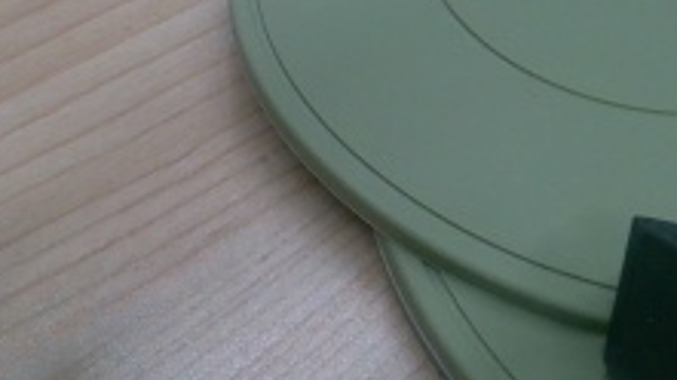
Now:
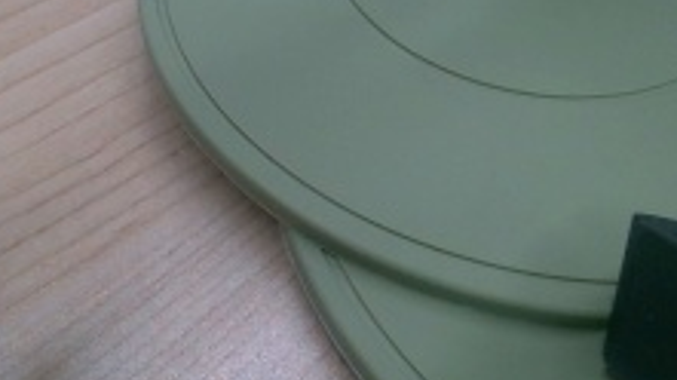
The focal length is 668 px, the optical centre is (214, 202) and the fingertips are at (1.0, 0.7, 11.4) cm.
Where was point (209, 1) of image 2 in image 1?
[306, 5]
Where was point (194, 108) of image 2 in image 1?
[285, 107]
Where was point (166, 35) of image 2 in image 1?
[258, 33]
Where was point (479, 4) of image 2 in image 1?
[582, 13]
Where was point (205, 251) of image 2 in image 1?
[299, 257]
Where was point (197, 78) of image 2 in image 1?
[289, 77]
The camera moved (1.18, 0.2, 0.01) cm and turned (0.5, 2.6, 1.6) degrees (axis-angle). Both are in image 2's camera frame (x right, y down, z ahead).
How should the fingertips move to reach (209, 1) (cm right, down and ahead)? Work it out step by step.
In image 1: (306, 5)
Lens distortion: small
Corrected for the turn = (306, 5) rotated by (-0.5, -2.6, -1.6) degrees = (270, 10)
Shift in x = 270 - 209 = 61 px
Pixels from centre = 270 - 214 = 56 px
Depth = (focal length * move right - pixels from centre * move ahead) / shift = (668 * 1.18 - 56 * 0.01) / 61 = (788.24 - 0.56) / 61 = 787.68 / 61 = 12.9 cm
Right of the camera = (x - centre x) * depth / focal length = (209 - 214) * 12.9 / 668 = -0.1 cm
Down from the camera = (y - centre y) * depth / focal length = (1 - 202) * 12.9 / 668 = -3.9 cm
From the fingertips = (right, down, depth) - fingertips = (-0.1, -3.9, 12.9) - (1.0, 0.7, 11.4) = (-1.1, -4.6, 1.5) cm
Between the fingers? no
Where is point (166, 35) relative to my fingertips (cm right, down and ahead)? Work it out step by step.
In image 1: (258, 33)
Lens distortion: small
Corrected for the turn = (258, 33) rotated by (-0.5, -2.6, -1.6) degrees = (223, 39)
Shift in x = 223 - 166 = 57 px
Pixels from centre = 223 - 214 = 9 px
Depth = (focal length * move right - pixels from centre * move ahead) / shift = (668 * 1.18 - 9 * 0.01) / 57 = (788.24 - 0.09) / 57 = 788.15 / 57 = 13.8 cm
Right of the camera = (x - centre x) * depth / focal length = (166 - 214) * 13.8 / 668 = -1.0 cm
Down from the camera = (y - centre y) * depth / focal length = (35 - 202) * 13.8 / 668 = -3.4 cm
From the fingertips = (right, down, depth) - fingertips = (-1.0, -3.4, 13.8) - (1.0, 0.7, 11.4) = (-2.0, -4.1, 2.4) cm
Between the fingers? no
